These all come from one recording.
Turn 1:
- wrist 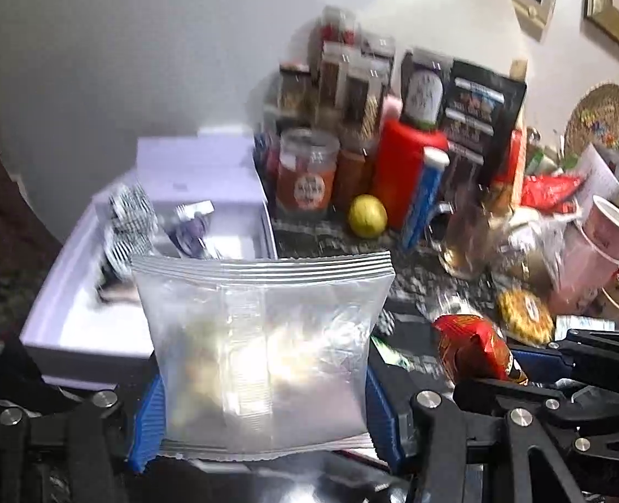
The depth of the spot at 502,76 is 0.397 meters.
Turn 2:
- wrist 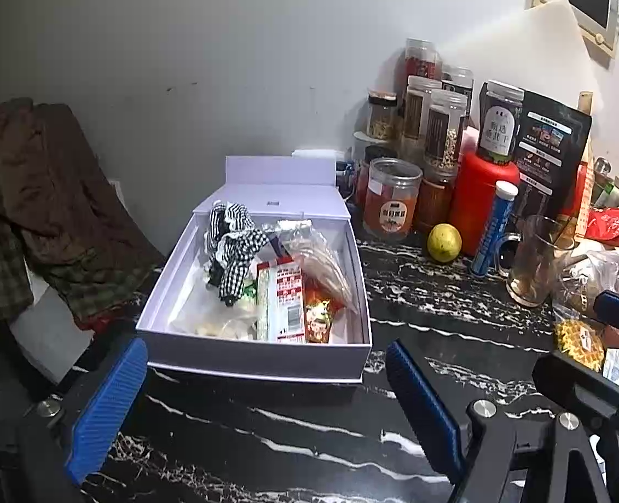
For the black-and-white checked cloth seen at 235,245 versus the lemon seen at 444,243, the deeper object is the lemon.
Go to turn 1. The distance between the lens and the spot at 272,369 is 0.092 meters.
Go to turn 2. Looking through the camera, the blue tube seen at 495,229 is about 0.418 meters away.
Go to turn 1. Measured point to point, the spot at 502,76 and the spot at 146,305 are 0.539 meters apart.
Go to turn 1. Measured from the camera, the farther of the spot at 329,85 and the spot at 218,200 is the spot at 329,85.
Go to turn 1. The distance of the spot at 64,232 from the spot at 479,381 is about 1.004 meters.
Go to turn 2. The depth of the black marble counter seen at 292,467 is 0.244 meters.
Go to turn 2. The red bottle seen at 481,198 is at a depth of 0.453 meters.
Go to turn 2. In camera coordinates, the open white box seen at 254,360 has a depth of 0.300 meters.
